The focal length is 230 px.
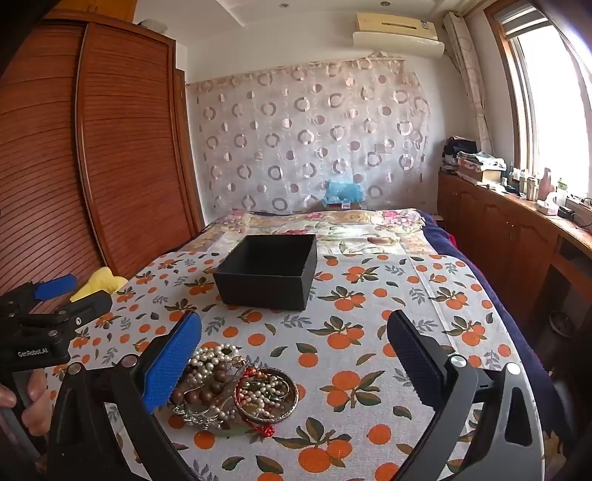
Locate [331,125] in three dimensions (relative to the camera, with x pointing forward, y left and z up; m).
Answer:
(1.849, -0.333, 1.133)

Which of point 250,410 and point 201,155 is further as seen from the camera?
point 201,155

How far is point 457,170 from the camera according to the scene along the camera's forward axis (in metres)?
1.52

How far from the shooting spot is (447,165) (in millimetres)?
1683

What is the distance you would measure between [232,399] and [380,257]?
1.090ft

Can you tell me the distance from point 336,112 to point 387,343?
2077mm

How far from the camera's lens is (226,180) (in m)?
2.22

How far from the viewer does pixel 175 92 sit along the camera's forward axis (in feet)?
3.43

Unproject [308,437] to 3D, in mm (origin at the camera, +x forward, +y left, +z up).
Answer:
(147, -12, -161)

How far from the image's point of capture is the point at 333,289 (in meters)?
0.33

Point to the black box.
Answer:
(268, 272)

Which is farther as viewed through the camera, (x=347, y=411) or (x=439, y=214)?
(x=439, y=214)

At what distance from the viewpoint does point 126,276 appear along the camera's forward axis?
855mm

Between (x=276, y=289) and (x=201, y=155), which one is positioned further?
(x=201, y=155)

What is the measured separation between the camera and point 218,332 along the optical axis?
0.28 meters

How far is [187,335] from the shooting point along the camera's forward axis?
89mm

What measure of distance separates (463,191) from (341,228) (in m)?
1.14

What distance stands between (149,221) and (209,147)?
1.39 meters
